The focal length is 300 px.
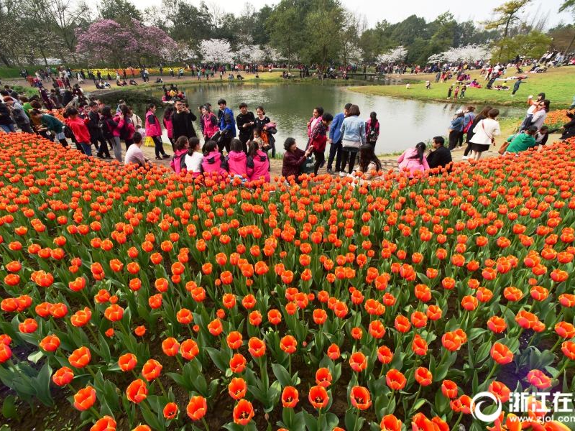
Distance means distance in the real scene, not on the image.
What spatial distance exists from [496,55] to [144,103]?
5101cm

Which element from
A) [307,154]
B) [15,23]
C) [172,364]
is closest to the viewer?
[172,364]

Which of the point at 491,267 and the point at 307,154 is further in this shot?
the point at 307,154

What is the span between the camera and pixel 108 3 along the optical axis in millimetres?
52822

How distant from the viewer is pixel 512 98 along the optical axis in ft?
82.6

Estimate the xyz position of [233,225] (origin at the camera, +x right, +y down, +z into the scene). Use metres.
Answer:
(-0.67, 0.13, 3.59)

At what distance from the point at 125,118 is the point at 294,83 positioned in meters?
40.5

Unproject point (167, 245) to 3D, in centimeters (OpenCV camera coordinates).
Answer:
(-122, 30, 297)

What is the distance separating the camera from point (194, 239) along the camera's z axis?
146 inches

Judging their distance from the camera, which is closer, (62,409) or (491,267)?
(62,409)

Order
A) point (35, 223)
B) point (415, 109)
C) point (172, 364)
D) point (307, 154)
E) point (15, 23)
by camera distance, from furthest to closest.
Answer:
point (15, 23) > point (415, 109) > point (307, 154) > point (35, 223) > point (172, 364)

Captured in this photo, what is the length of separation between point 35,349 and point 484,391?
368 cm

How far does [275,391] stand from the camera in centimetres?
208

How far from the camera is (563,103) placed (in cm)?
2127

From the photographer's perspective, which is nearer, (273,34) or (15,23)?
(15,23)

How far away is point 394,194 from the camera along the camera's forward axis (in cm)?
425

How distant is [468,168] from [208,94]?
31.5m

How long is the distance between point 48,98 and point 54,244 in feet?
57.7

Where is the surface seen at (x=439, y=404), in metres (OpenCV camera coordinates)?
(1.02, 1.28, 2.03)

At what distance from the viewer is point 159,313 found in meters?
2.69

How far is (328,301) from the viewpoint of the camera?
7.82 feet

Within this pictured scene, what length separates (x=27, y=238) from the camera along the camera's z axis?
3926mm

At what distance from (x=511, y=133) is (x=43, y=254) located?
16.5m
